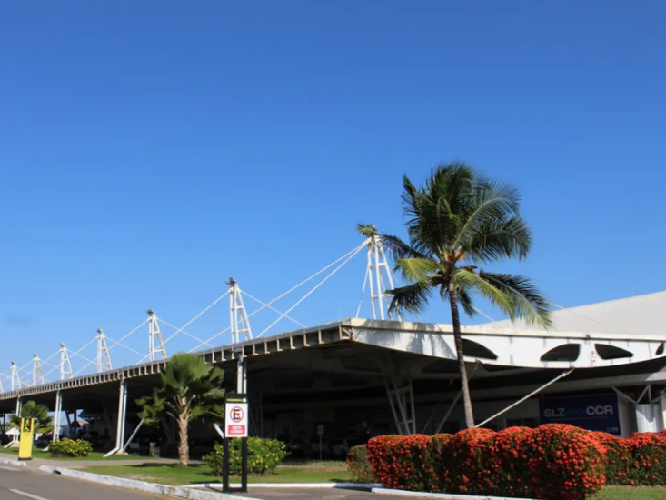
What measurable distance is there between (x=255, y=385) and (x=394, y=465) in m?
31.5

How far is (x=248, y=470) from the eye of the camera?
2518 centimetres

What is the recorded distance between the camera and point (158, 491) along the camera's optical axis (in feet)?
63.6

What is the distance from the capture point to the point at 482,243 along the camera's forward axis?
2352 cm

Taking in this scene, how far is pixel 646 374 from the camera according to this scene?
117 ft

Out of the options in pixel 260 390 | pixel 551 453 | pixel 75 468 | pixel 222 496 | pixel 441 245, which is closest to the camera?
pixel 551 453

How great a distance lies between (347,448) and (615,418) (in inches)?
731

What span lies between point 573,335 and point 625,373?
22.4ft

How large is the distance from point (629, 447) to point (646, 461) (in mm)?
476

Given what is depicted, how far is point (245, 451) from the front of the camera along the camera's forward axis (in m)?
17.6

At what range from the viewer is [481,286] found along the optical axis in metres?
22.7

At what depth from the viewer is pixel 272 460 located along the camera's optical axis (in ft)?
83.9

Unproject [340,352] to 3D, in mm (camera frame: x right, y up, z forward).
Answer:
(364, -5144, 32574)

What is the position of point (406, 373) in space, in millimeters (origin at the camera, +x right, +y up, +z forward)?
(3874, -6486, 34170)

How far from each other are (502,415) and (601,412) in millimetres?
6522

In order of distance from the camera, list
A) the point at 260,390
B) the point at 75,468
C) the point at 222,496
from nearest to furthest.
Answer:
1. the point at 222,496
2. the point at 75,468
3. the point at 260,390

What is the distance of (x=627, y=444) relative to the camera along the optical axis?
647 inches

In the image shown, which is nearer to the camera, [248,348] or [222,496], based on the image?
[222,496]

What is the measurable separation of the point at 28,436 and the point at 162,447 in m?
15.5

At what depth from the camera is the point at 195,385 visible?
30.7m

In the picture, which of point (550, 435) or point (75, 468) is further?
point (75, 468)

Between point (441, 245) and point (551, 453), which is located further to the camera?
point (441, 245)

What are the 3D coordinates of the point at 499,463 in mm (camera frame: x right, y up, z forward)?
(3695, -4737, 14460)
